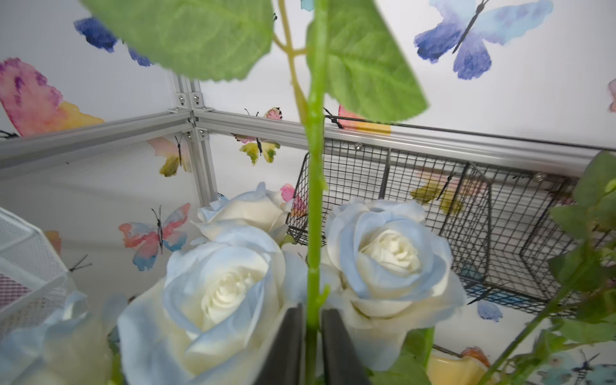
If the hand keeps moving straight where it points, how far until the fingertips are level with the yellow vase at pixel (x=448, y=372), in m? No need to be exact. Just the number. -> 0.07
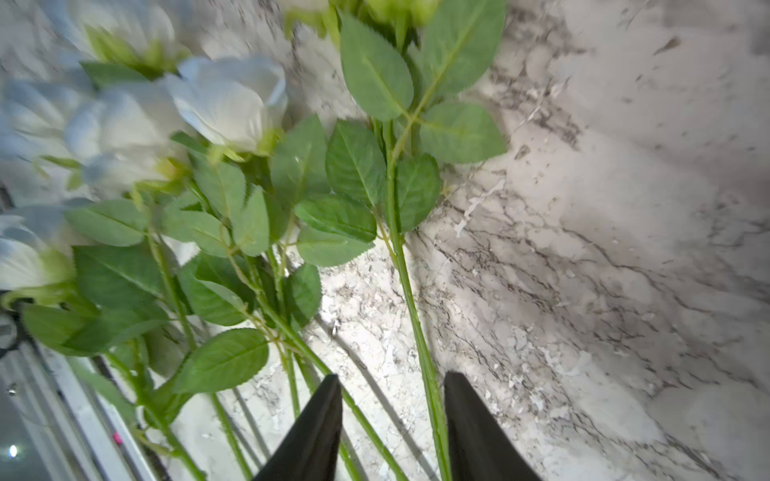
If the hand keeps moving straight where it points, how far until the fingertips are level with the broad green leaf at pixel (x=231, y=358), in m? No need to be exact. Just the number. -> 0.06
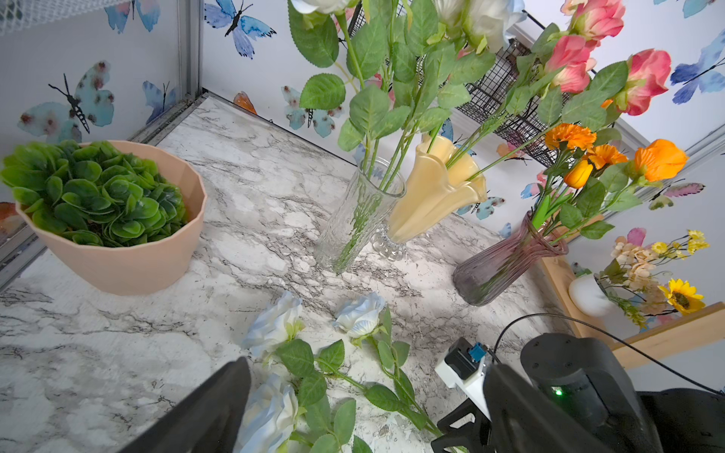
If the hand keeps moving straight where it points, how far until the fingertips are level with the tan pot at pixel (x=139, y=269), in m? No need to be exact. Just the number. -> 0.16
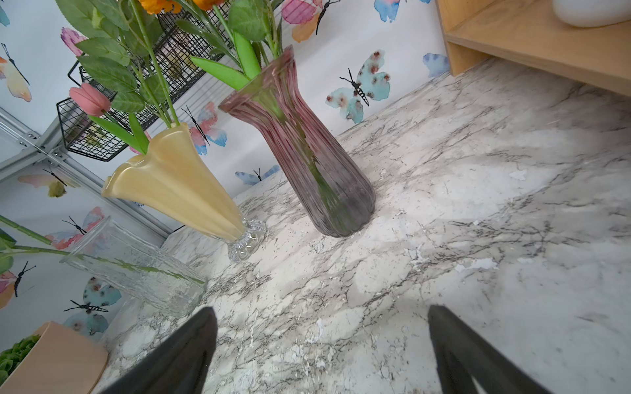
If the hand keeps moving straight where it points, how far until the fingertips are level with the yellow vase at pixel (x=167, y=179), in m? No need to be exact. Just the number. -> 0.22
